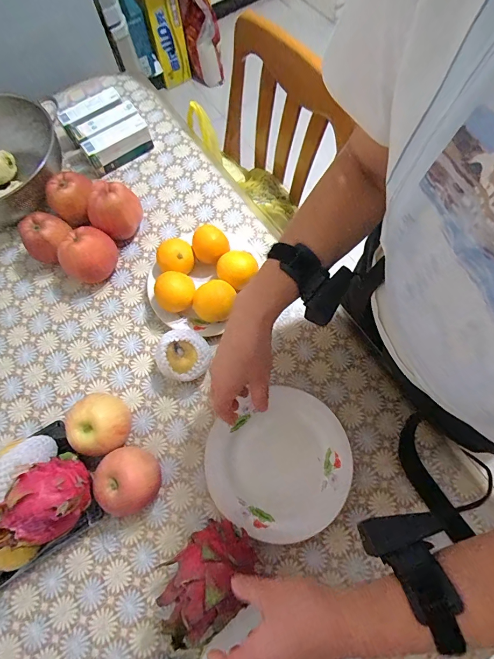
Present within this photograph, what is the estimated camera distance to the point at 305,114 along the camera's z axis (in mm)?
812

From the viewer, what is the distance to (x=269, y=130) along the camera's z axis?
93.8cm

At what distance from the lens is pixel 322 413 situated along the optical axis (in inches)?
20.84

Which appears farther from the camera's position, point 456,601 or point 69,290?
point 69,290

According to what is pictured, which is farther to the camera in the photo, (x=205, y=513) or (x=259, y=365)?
(x=205, y=513)

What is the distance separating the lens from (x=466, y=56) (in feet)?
0.639

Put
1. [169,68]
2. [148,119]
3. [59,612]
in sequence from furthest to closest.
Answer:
[169,68]
[148,119]
[59,612]

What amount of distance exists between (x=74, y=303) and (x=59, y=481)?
311 mm

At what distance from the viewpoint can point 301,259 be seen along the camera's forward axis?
385 millimetres

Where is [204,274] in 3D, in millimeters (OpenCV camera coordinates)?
(-75, -96, 625)

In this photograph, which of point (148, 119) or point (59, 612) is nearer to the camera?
point (59, 612)

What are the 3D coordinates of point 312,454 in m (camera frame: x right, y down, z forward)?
(0.096, 0.181, 0.514)

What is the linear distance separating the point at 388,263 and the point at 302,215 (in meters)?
0.113

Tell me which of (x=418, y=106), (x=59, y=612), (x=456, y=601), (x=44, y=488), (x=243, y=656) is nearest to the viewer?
(x=418, y=106)

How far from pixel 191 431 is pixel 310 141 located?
2.305ft

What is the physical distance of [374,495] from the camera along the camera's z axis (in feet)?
1.637

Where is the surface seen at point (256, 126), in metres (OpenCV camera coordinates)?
(0.026, -0.553, 0.966)

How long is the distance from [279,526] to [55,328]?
1.573ft

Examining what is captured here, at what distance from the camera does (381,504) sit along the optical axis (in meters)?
0.494

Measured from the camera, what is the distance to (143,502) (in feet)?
1.531

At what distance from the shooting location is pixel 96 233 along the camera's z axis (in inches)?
22.97

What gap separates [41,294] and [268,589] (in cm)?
58.2

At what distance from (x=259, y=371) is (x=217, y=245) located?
26.6 centimetres
